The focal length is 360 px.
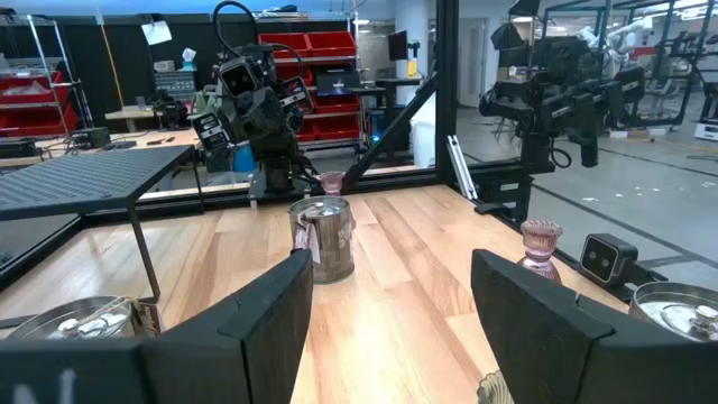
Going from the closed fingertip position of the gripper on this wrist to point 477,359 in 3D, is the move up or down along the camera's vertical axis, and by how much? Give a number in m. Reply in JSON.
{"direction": "down", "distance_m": 0.119}

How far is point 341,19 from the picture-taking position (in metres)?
4.539

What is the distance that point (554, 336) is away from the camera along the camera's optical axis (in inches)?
2.66

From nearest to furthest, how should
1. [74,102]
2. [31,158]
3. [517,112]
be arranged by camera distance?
[517,112] < [31,158] < [74,102]

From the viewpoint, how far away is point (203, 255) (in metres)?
0.543

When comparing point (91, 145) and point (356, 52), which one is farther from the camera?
point (356, 52)

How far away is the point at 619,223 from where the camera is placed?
2468 mm

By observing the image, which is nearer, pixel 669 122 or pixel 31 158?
pixel 31 158

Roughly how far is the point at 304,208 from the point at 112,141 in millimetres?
2093

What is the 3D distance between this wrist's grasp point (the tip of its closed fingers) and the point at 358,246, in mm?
443

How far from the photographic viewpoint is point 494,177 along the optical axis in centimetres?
83.1

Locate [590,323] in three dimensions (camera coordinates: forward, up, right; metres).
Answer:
(0.063, -0.021, 0.040)

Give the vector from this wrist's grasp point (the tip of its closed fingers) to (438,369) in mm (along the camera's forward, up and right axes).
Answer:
(206, -124, 56)

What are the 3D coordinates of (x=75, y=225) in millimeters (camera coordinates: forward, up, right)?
(651, -35, -519)

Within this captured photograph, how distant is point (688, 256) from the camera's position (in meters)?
2.028

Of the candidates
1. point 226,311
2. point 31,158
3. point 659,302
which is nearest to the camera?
point 226,311

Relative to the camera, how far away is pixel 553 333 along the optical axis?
6.8cm

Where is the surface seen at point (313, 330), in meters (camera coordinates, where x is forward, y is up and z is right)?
(0.373, -0.128, -0.050)

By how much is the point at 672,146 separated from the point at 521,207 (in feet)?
15.807

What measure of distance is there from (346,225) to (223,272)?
189 mm

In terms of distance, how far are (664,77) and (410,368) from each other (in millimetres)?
5067

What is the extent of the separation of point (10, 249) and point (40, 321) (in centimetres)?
41.8

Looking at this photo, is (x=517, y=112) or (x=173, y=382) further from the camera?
(x=517, y=112)

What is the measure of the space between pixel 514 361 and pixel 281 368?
52 millimetres

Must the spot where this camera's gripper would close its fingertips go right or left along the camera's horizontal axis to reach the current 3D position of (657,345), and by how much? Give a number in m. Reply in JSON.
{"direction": "right", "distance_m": 0.030}

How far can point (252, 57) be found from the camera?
58.6 centimetres

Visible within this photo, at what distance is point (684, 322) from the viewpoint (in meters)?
0.233
